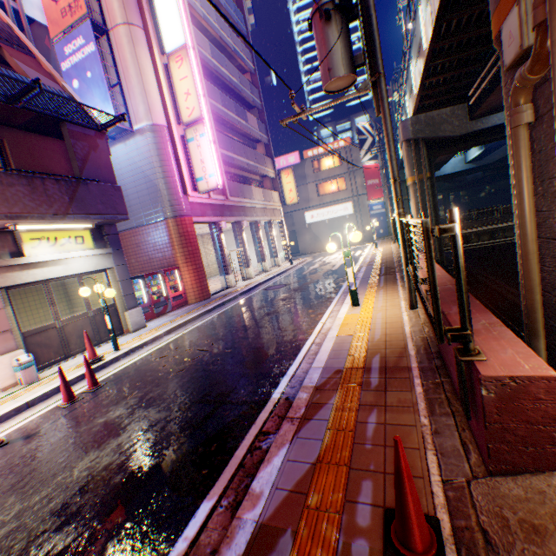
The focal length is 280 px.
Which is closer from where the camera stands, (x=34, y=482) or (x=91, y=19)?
(x=34, y=482)

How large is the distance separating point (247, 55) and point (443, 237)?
23.5 meters

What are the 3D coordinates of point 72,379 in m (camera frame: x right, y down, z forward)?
(-5.22, 2.57, 7.06)

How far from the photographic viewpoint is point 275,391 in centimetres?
488

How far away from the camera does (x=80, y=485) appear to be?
3.60 metres

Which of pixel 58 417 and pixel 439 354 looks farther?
pixel 58 417

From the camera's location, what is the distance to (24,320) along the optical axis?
10.2m

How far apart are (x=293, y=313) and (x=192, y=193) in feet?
30.6

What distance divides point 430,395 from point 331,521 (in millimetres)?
2046

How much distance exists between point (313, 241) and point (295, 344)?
31524mm

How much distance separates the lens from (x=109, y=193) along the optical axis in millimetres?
9625

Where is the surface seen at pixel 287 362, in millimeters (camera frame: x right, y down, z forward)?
(194, 1802, 5914)

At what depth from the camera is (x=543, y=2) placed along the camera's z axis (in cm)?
276

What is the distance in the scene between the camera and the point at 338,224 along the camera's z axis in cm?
3575

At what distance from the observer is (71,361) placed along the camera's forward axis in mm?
8531

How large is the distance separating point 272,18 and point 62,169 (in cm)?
7212

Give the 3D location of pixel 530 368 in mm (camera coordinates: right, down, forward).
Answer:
(1929, 694, 2125)

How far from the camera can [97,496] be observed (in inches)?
132

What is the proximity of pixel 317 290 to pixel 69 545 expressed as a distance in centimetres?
1075

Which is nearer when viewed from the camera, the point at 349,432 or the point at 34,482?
the point at 349,432

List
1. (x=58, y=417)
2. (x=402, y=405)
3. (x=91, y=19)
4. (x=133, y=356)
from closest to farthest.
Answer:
(x=402, y=405)
(x=58, y=417)
(x=133, y=356)
(x=91, y=19)

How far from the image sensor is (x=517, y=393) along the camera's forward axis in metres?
2.12

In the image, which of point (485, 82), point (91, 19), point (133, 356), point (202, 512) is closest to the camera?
point (202, 512)
